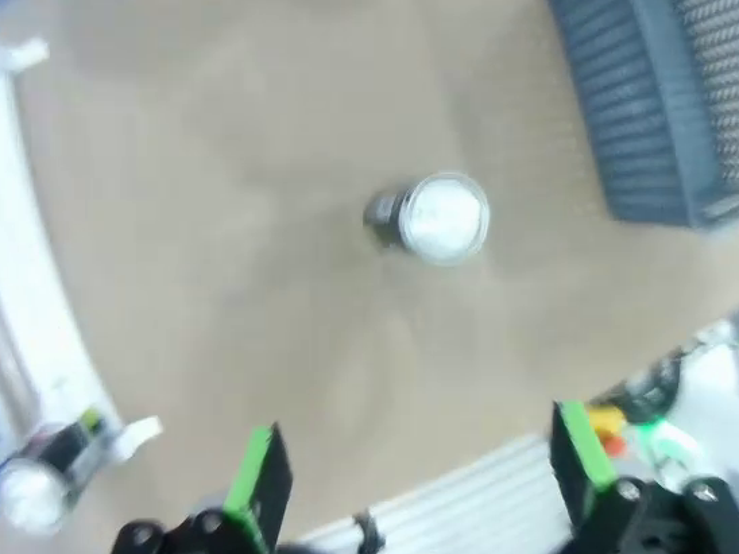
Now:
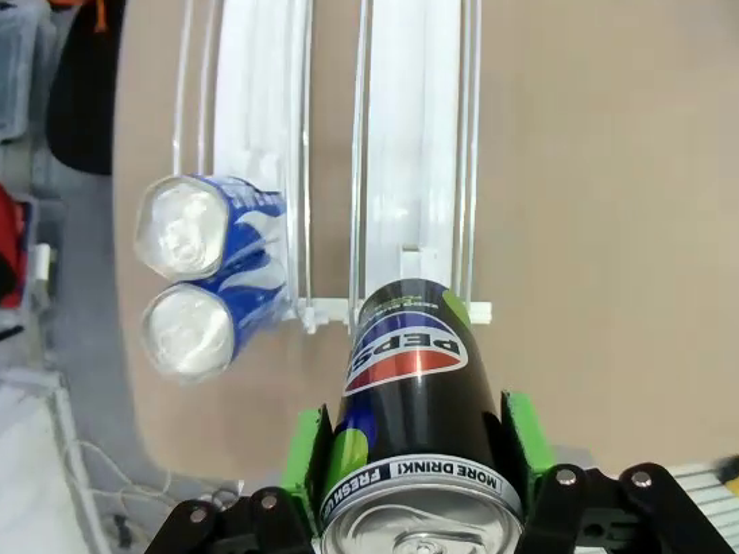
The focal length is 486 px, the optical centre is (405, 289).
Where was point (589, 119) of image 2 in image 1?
[163, 229]
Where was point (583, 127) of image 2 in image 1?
[159, 239]
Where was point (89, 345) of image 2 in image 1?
hidden
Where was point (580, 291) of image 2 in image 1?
[224, 380]
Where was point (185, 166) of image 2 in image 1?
out of view
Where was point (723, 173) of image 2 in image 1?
[328, 205]
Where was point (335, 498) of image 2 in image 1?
moved
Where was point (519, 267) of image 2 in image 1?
[161, 382]
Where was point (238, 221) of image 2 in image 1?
out of view
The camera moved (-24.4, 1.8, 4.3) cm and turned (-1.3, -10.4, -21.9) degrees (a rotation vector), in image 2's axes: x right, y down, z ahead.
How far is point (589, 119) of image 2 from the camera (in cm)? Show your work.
Match in image 1: (163, 229)
Lens distortion: too large to triangulate
Estimated depth ≈ 35.1 cm
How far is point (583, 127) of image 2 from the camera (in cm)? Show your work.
Match in image 1: (159, 239)
Lens distortion: too large to triangulate
Estimated depth ≈ 35.2 cm
